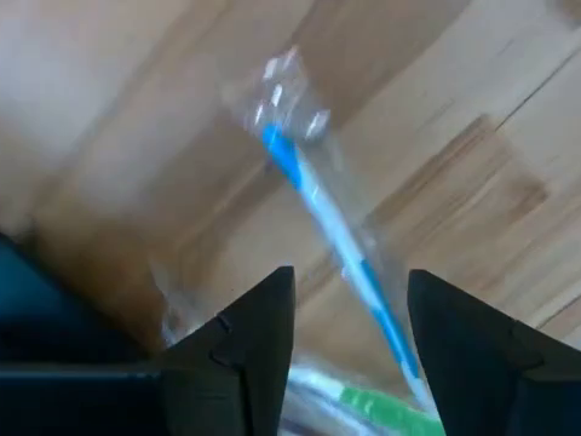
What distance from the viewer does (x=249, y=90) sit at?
14.7cm

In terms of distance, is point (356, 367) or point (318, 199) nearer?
point (318, 199)

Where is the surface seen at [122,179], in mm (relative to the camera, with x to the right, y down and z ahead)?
(-66, -15, 159)

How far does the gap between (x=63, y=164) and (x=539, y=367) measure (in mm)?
169

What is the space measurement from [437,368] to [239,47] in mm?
123

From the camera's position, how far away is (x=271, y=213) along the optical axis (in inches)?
6.28

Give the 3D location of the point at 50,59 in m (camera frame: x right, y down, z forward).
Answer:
(-0.088, -0.058, 0.148)

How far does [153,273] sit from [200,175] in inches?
1.89

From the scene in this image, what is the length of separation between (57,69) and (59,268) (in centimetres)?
8.0

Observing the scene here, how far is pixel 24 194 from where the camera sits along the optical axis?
16.3 centimetres

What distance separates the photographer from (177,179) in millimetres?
158

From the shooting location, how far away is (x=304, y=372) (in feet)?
0.589

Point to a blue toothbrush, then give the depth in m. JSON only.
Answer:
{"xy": [329, 235], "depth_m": 0.161}

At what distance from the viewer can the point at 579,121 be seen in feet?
0.465

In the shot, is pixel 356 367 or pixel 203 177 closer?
pixel 203 177

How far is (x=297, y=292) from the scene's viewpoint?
0.169m

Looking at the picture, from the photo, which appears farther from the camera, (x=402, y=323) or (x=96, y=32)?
(x=402, y=323)

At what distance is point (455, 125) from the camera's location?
0.477ft
